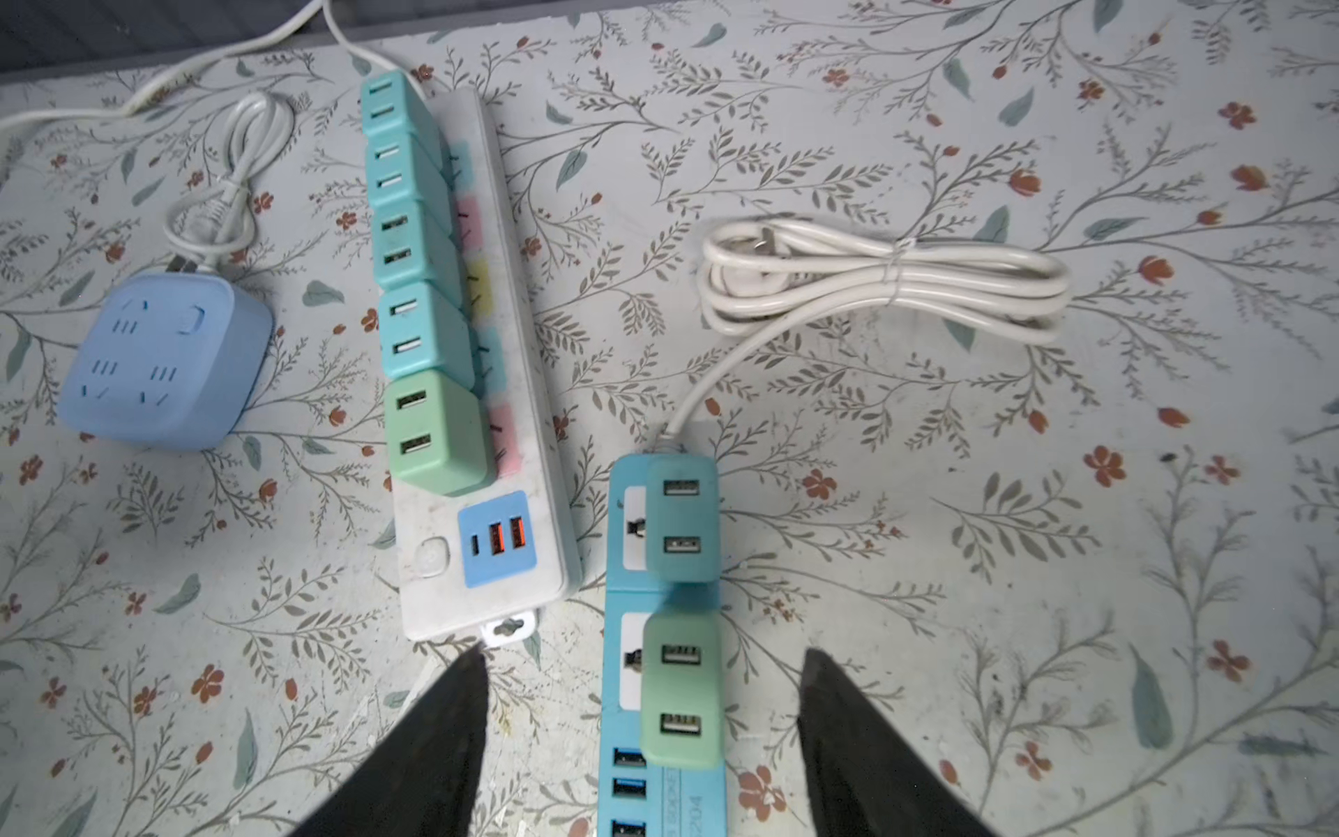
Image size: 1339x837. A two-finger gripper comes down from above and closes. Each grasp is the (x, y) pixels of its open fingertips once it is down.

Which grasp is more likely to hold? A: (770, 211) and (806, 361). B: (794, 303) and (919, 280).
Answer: A

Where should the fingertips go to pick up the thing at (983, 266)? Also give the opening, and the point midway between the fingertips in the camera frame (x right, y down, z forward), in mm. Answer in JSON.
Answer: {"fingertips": [[803, 217], [849, 342]], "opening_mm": 76, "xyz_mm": [97, -66, 254]}

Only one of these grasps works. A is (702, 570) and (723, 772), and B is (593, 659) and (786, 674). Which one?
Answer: B

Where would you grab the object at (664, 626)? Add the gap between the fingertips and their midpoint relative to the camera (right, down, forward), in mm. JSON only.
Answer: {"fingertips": [[624, 663], [751, 670]], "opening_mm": 48, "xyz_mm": [16, 91, 176]}

